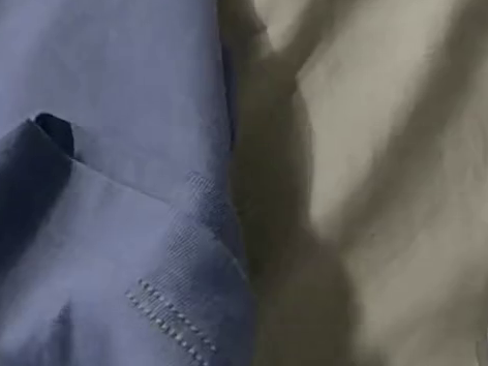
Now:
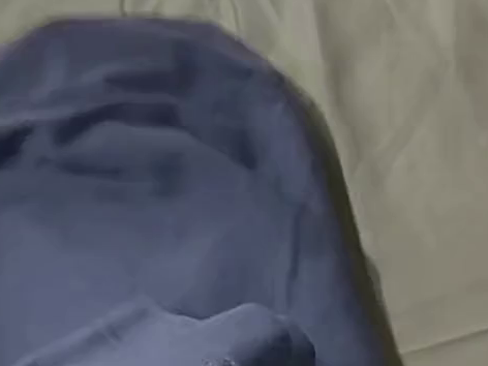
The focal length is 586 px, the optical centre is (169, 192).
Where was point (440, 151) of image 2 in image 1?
out of view
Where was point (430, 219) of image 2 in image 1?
out of view
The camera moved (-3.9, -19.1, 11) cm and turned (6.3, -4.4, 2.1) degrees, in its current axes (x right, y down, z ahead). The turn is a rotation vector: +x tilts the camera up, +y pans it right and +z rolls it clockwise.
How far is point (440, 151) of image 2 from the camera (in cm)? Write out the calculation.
In image 1: out of view, so can't triangulate
Depth by eye: about 23.1 cm
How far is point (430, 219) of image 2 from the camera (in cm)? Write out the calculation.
In image 1: out of view, so can't triangulate
Depth by eye: about 21.1 cm
